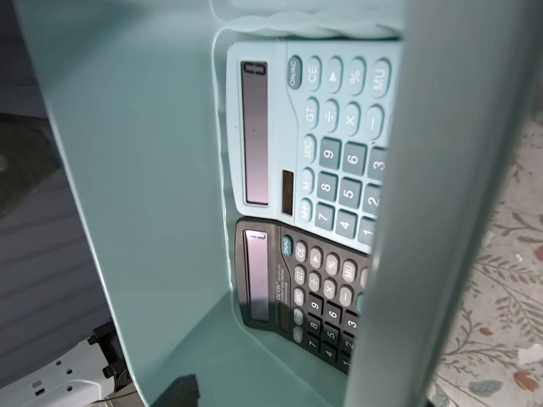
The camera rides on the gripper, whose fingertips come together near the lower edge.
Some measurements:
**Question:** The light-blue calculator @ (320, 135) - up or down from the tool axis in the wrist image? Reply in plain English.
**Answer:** I'd say up.

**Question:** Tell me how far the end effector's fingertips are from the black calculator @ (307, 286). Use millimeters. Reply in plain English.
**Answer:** The fingertips are 142 mm from the black calculator @ (307, 286).

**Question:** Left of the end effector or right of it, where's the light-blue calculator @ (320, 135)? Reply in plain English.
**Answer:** It's right for the light-blue calculator @ (320, 135).

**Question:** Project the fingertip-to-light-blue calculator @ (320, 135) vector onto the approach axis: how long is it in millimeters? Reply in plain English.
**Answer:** About 131 mm.

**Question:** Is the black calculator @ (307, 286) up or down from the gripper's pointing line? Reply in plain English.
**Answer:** In gripper coordinates, pointing straight at the black calculator @ (307, 286) requires the gripper to move down.

